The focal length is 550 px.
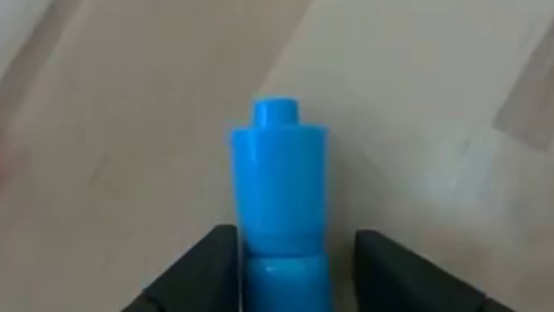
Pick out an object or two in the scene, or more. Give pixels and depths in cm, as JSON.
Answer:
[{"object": "blue marker", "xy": [276, 187], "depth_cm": 9.0}]

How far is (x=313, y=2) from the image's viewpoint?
0.345 feet

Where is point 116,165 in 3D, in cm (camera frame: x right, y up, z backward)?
(-3.2, -0.2, -10.7)

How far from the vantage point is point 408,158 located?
104mm

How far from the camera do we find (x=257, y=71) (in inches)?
4.15

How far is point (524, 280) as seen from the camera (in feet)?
0.34

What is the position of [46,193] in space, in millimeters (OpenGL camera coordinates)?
(-47, -8, -107)

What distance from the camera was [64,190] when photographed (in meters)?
0.11

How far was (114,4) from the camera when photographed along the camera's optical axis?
0.11 m

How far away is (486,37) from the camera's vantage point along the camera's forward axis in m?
0.10

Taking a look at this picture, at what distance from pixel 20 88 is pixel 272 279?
6.4 cm

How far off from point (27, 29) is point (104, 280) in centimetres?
5.3

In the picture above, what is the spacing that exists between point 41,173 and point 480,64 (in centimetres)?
8.8

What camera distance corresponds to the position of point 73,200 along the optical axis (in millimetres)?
107
